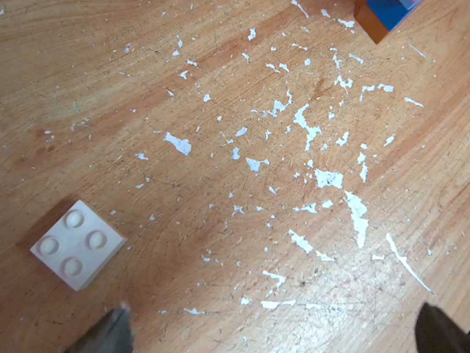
Width across the white lego brick at [80, 243], please. (in inches) Answer: 1.3 in
Need depth of the white lego brick at [80, 243] from the camera. (in inches) Answer: 6.8 in
